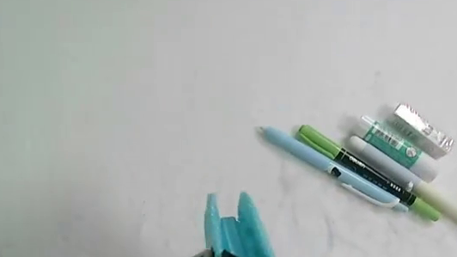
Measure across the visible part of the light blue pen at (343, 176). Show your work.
Real size ≈ 14.7 cm
Opposite edges: (259, 128), (403, 211)
Size in the image = sqrt((403 - 259)^2 + (211 - 128)^2) = 166 px
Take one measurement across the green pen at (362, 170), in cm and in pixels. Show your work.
Real size ≈ 14.3 cm
Opposite edges: (299, 129), (436, 219)
Size in the image = sqrt((436 - 299)^2 + (219 - 129)^2) = 164 px
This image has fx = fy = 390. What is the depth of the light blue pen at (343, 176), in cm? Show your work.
Depth = focal length * real size / size in the image = 390 * 14.7 / 166 = 34.5 cm
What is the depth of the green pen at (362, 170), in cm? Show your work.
Depth = focal length * real size / size in the image = 390 * 14.3 / 164 = 34.0 cm
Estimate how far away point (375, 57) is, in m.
0.39
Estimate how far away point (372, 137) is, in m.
0.35
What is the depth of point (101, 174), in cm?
33.2
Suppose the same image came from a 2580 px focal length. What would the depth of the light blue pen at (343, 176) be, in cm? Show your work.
Depth = focal length * real size / size in the image = 2580 * 14.7 / 166 = 228.5 cm
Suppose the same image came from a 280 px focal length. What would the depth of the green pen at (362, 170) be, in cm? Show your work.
Depth = focal length * real size / size in the image = 280 * 14.3 / 164 = 24.4 cm
